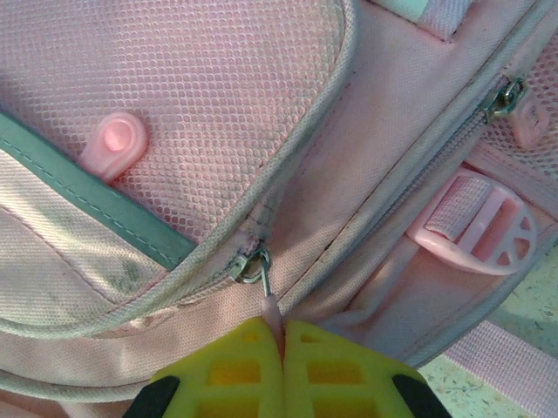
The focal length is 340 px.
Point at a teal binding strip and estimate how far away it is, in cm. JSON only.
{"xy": [78, 186], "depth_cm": 8.9}
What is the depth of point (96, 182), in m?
0.089
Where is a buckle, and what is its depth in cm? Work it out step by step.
Pixel: (475, 225)
Opposite edges: (435, 196), (528, 262)
Span in pixels = √((528 − 435)² + (262 − 196)²) = 114 px
Physical span ≈ 3.2 cm
Distance from the camera = focal length × physical span ÷ span in pixels = 340 × 3.2 ÷ 114 = 9.5 cm
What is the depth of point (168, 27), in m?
0.098
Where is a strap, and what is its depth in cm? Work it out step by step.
Pixel: (500, 359)
Opposite edges: (497, 389), (527, 344)
Span in pixels = √((527 − 497)² + (389 − 344)²) = 54 px
Physical span ≈ 2.5 cm
Distance from the camera = focal length × physical span ÷ span in pixels = 340 × 2.5 ÷ 54 = 15.7 cm
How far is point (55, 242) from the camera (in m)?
0.091
